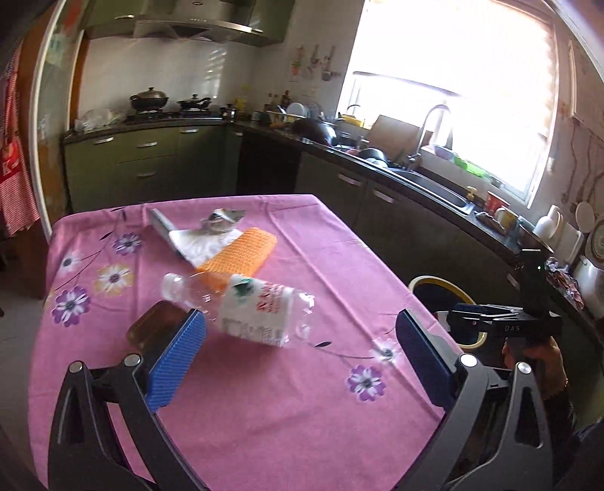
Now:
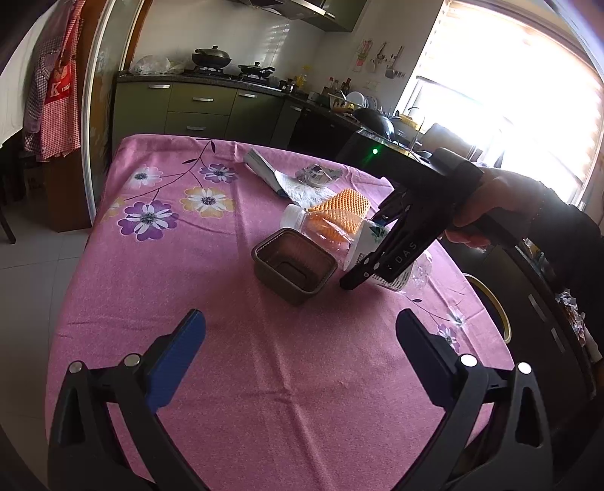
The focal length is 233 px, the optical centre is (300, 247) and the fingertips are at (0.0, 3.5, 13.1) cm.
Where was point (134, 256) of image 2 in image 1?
[62, 341]
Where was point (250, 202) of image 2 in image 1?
[148, 271]
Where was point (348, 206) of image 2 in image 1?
[241, 253]
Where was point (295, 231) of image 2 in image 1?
[170, 302]
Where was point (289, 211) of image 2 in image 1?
[165, 283]
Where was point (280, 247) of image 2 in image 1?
[161, 319]
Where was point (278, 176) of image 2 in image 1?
[174, 236]
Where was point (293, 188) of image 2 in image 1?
[191, 244]
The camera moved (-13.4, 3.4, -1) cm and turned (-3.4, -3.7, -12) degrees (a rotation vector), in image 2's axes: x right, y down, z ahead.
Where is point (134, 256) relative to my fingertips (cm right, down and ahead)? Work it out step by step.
Match in image 1: (62, 341)
Lens distortion: too large to triangulate
Depth ≈ 17.7 cm
Right of the camera ≈ -15.5 cm
Down from the camera ≈ 0.8 cm
Offset = (right, down, depth) − fingertips = (-15.5, 0.8, 17.7) − (0.0, 3.5, 13.1) = (-15.5, -2.7, 4.6) cm
Between the fingers? no
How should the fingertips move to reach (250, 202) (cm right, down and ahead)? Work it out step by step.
Match in image 1: (148, 271)
Lens distortion: too large to triangulate
Depth ≈ 31.0 cm
Right of the camera ≈ -6.9 cm
Down from the camera ≈ -6.2 cm
Offset = (right, down, depth) − fingertips = (-6.9, -6.2, 31.0) − (0.0, 3.5, 13.1) = (-6.9, -9.7, 17.9) cm
Between the fingers? no
